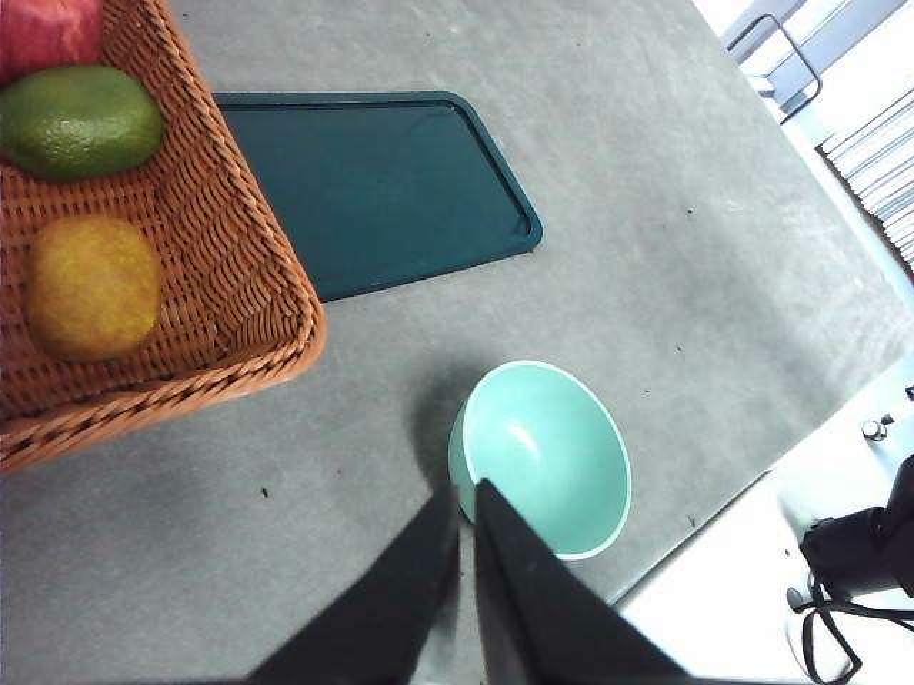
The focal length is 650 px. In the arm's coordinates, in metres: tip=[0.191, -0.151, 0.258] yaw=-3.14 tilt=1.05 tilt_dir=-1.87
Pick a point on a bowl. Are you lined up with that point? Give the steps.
Bowl: at (531, 431)
Where the gripper would land if lowered straight down: (230, 682)
Error right in the image ≈ 0.162 m
Error up in the image ≈ 0.159 m
Image right, in the arm's axes = (cos(yaw), sin(yaw)) = (cos(-3.14), sin(-3.14)) = (-1.000, -0.002)
Image up, in the arm's axes = (-sin(yaw), cos(yaw)) = (0.002, -1.000)
Move = error right × image right + error up × image up = 0.162 × (-1.000, -0.002) + 0.159 × (0.002, -1.000) = (-0.162, -0.159) m
Goal = tip + move = (0.191, -0.151) + (-0.162, -0.159) = (0.029, -0.310) m
Length of the move = √((-0.162)² + (-0.159)²) = 0.227 m
Lined up (within 0.02 m)? 0.227 ≥ 0.02, so no
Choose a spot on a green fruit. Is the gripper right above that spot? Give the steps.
Green fruit: at (74, 122)
Where the gripper would land if lowered straight down: (230, 682)
Error right in the image ≈ -0.136 m
Error up in the image ≈ 0.226 m
Image right, in the arm's axes = (cos(yaw), sin(yaw)) = (cos(-3.14), sin(-3.14)) = (-1.000, -0.002)
Image up, in the arm's axes = (-sin(yaw), cos(yaw)) = (0.002, -1.000)
Move = error right × image right + error up × image up = -0.136 × (-1.000, -0.002) + 0.226 × (0.002, -1.000) = (0.136, -0.226) m
Goal = tip + move = (0.191, -0.151) + (0.136, -0.226) = (0.327, -0.377) m
Length of the move = √(0.136² + (-0.226)²) = 0.264 m
Lined up (within 0.02 m)? 0.264 ≥ 0.02, so no
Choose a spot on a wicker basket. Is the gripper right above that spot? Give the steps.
Wicker basket: at (243, 327)
Where the gripper would land if lowered straight down: (230, 682)
Error right in the image ≈ -0.035 m (as if seen from straight overhead; perspective puts the point's pixel right of the landing spot)
Error up in the image ≈ 0.163 m
Image right, in the arm's axes = (cos(yaw), sin(yaw)) = (cos(-3.14), sin(-3.14)) = (-1.000, -0.002)
Image up, in the arm's axes = (-sin(yaw), cos(yaw)) = (0.002, -1.000)
Move = error right × image right + error up × image up = -0.035 × (-1.000, -0.002) + 0.163 × (0.002, -1.000) = (0.035, -0.163) m
Goal = tip + move = (0.191, -0.151) + (0.035, -0.163) = (0.226, -0.314) m
Length of the move = √(0.035² + (-0.163)²) = 0.167 m
Lined up (within 0.02 m)? 0.167 ≥ 0.02, so no
